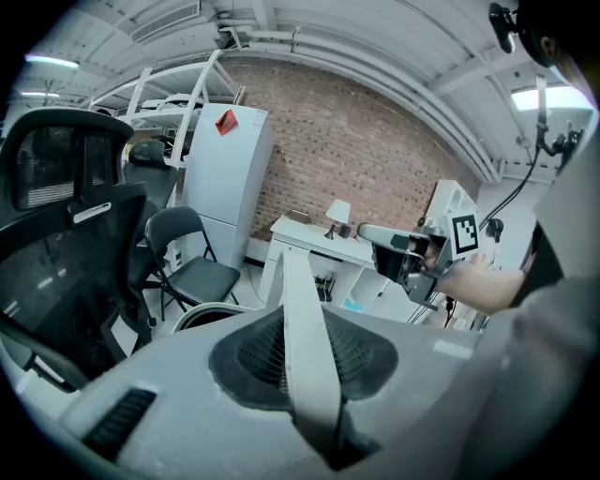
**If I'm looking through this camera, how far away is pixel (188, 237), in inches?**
41.1

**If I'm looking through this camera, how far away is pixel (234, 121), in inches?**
29.7

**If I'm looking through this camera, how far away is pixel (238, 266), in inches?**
58.5

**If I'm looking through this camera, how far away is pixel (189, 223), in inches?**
31.4

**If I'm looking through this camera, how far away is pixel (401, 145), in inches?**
51.2

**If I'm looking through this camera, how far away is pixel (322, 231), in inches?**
58.8

